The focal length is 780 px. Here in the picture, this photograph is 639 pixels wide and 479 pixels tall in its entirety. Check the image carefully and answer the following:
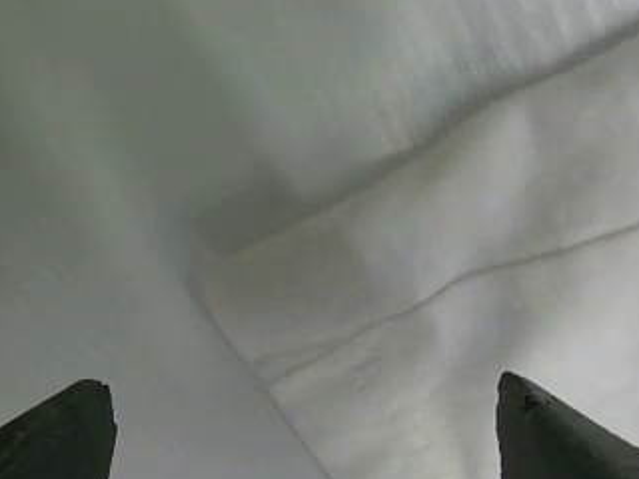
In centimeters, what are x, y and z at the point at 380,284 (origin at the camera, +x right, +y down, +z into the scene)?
(1.3, 1.0, 16.7)

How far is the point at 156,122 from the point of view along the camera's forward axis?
0.504 feet

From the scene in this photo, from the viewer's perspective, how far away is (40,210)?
0.160m

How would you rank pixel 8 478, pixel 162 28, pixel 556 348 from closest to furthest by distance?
pixel 8 478, pixel 162 28, pixel 556 348

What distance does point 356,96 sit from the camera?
0.153 m

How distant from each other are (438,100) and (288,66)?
1.16 inches

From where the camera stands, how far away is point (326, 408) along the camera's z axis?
0.178 metres

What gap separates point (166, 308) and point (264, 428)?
0.122ft

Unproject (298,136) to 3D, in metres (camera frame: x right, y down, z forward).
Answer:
(-0.004, -0.020, 0.155)

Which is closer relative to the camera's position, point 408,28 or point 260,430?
point 408,28

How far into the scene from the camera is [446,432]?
18.0 cm

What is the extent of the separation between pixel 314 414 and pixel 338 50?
0.081 m

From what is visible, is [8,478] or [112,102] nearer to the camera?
[8,478]

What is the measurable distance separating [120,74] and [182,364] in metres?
0.064

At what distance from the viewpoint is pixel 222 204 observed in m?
0.160

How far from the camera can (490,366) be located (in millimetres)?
174

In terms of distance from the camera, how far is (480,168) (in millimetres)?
158

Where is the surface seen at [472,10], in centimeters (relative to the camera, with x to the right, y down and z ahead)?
(2.8, -4.2, 14.8)

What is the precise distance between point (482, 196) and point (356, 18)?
1.70 inches

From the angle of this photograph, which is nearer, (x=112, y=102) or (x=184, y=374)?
(x=112, y=102)

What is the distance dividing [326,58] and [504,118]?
36mm

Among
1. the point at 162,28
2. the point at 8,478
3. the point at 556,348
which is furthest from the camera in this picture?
the point at 556,348

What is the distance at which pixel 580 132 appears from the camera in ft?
0.511
